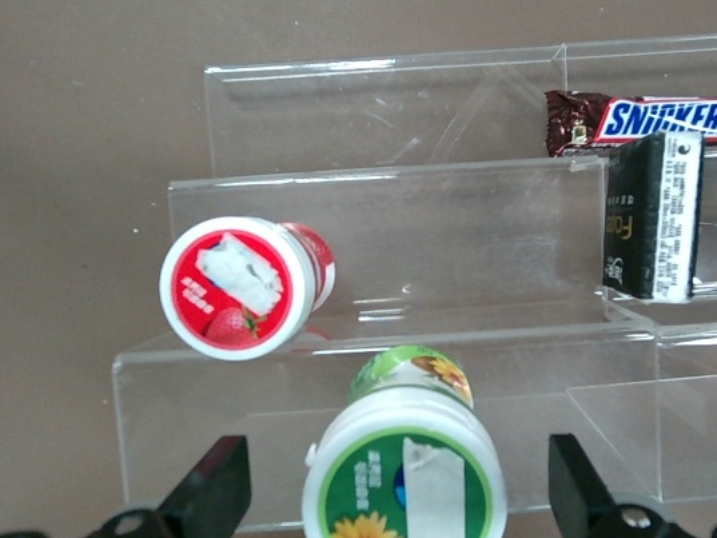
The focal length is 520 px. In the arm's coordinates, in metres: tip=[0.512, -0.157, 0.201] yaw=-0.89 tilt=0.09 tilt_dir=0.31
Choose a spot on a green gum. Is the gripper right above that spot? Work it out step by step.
Green gum: pixel (403, 485)
Where the gripper would land: (401, 441)
Gap right in the image ≈ 0.002 m
Gap up in the image ≈ -0.003 m
Image right, in the arm's axes = (cos(yaw), sin(yaw)) = (cos(-0.89), sin(-0.89)) = (0.629, -0.777)
Image up, in the arm's axes = (-sin(yaw), cos(yaw)) = (0.777, 0.629)
Move = gap right × image right + gap up × image up = 0.002 × (0.629, -0.777) + (-0.003) × (0.777, 0.629) = (-0.001, -0.003) m
New position = tip + move = (0.512, -0.157) + (-0.001, -0.003) = (0.511, -0.160) m
Distance to move = √((-0.001)² + (-0.003)²) = 0.003 m
Lined up (within 0.02 m)? 0.003 < 0.02, so yes
